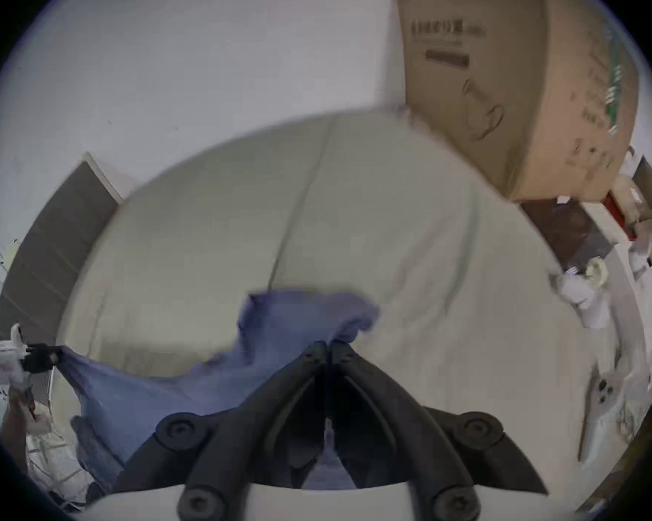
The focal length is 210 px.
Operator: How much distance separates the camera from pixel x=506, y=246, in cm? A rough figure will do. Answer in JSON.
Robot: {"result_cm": 23}
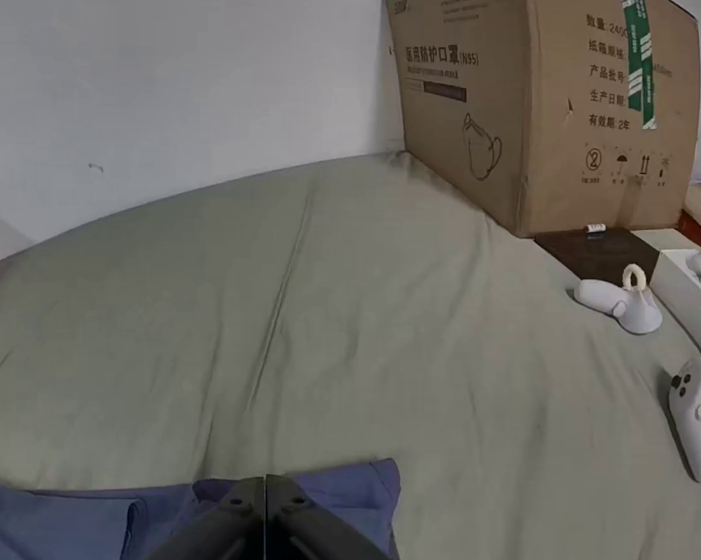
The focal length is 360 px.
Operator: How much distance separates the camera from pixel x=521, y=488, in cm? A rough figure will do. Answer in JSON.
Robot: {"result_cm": 25}
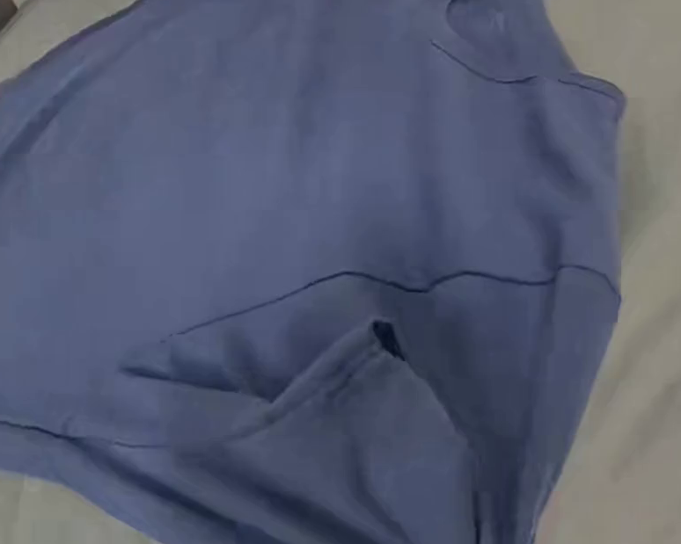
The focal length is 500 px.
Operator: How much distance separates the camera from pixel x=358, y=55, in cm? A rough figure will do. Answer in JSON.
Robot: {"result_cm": 29}
